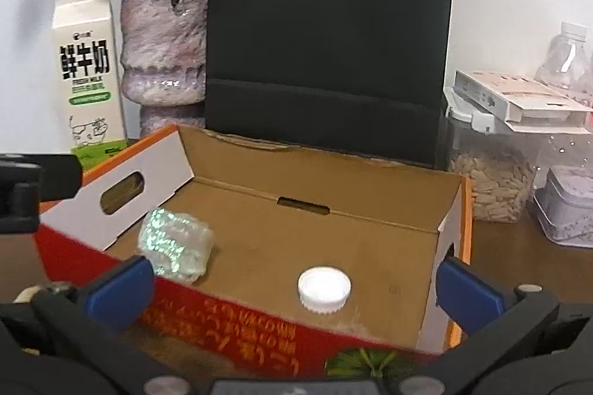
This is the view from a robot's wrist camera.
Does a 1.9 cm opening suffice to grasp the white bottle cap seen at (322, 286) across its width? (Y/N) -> N
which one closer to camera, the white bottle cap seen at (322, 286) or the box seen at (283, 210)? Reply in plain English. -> The nearer one is the white bottle cap.
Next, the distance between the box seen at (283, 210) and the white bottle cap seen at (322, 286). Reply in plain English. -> Somewhere around 14.6 cm.
